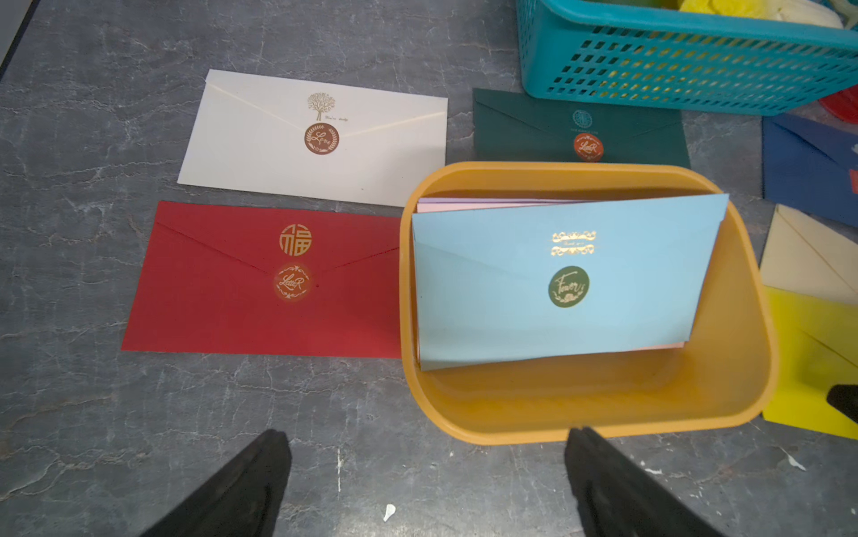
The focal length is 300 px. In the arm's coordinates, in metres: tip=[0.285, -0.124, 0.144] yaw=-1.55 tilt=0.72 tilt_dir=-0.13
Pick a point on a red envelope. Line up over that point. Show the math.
Red envelope: pixel (257, 280)
Where the gripper would land: (402, 388)
Error right in the image ≈ -0.114 m
Error up in the image ≈ 0.077 m
Image right, in the arm's axes = (cos(yaw), sin(yaw)) = (cos(-1.55), sin(-1.55)) = (0.021, -1.000)
Image up, in the arm's axes = (-sin(yaw), cos(yaw)) = (1.000, 0.021)
Move = error right * image right + error up * image up = -0.114 * (0.021, -1.000) + 0.077 * (1.000, 0.021) = (0.075, 0.116) m
Goal = tip + move = (0.285, -0.124) + (0.075, 0.116) = (0.360, -0.008) m
Length of the move = sqrt(0.075^2 + 0.116^2) = 0.138 m
Lined up already (within 0.02 m)? 0.138 >= 0.02, so no
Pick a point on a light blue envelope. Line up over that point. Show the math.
Light blue envelope: pixel (579, 278)
Where the gripper would land: (402, 388)
Error right in the image ≈ 0.122 m
Error up in the image ≈ 0.072 m
Image right, in the arm's axes = (cos(yaw), sin(yaw)) = (cos(-1.55), sin(-1.55)) = (0.021, -1.000)
Image up, in the arm's axes = (-sin(yaw), cos(yaw)) = (1.000, 0.021)
Move = error right * image right + error up * image up = 0.122 * (0.021, -1.000) + 0.072 * (1.000, 0.021) = (0.075, -0.120) m
Goal = tip + move = (0.285, -0.124) + (0.075, -0.120) = (0.360, -0.244) m
Length of the move = sqrt(0.075^2 + (-0.120)^2) = 0.142 m
Lined up already (within 0.02 m)? 0.142 >= 0.02, so no
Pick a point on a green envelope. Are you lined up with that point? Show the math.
Green envelope: pixel (532, 129)
Where the gripper would land: (402, 388)
Error right in the image ≈ 0.121 m
Error up in the image ≈ 0.219 m
Image right, in the arm's axes = (cos(yaw), sin(yaw)) = (cos(-1.55), sin(-1.55)) = (0.021, -1.000)
Image up, in the arm's axes = (-sin(yaw), cos(yaw)) = (1.000, 0.021)
Move = error right * image right + error up * image up = 0.121 * (0.021, -1.000) + 0.219 * (1.000, 0.021) = (0.222, -0.116) m
Goal = tip + move = (0.285, -0.124) + (0.222, -0.116) = (0.507, -0.240) m
Length of the move = sqrt(0.222^2 + (-0.116)^2) = 0.250 m
Lined up (within 0.02 m)? 0.250 >= 0.02, so no
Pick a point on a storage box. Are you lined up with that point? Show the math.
Storage box: pixel (704, 385)
Where the gripper would land: (402, 388)
Error right in the image ≈ 0.218 m
Error up in the image ≈ 0.002 m
Image right, in the arm's axes = (cos(yaw), sin(yaw)) = (cos(-1.55), sin(-1.55)) = (0.021, -1.000)
Image up, in the arm's axes = (-sin(yaw), cos(yaw)) = (1.000, 0.021)
Move = error right * image right + error up * image up = 0.218 * (0.021, -1.000) + 0.002 * (1.000, 0.021) = (0.007, -0.218) m
Goal = tip + move = (0.285, -0.124) + (0.007, -0.218) = (0.292, -0.342) m
Length of the move = sqrt(0.007^2 + (-0.218)^2) = 0.218 m
Lined up (within 0.02 m)? 0.218 >= 0.02, so no
